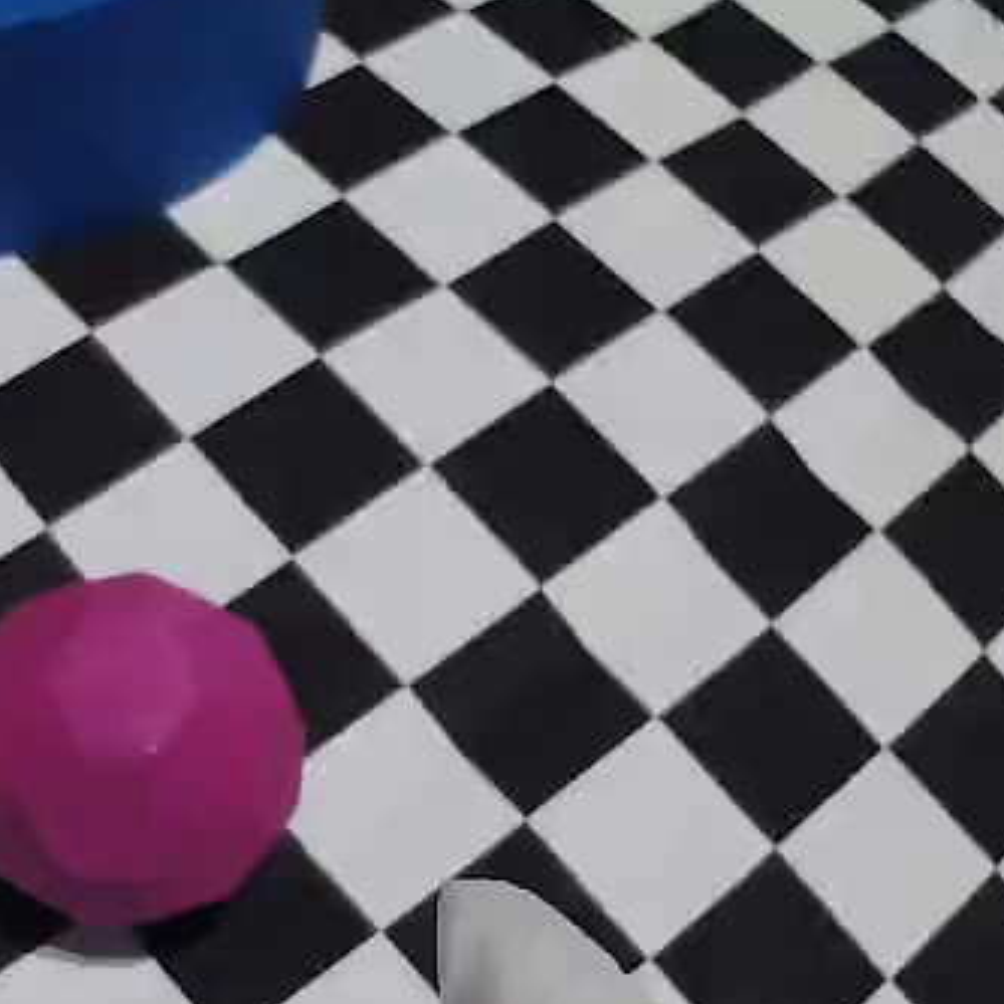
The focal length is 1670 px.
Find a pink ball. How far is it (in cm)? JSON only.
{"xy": [128, 746], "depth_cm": 14.4}
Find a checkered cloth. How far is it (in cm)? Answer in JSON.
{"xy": [664, 480], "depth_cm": 19.5}
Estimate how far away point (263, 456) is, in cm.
19.4
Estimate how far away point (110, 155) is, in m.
0.198
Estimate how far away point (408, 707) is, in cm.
18.1
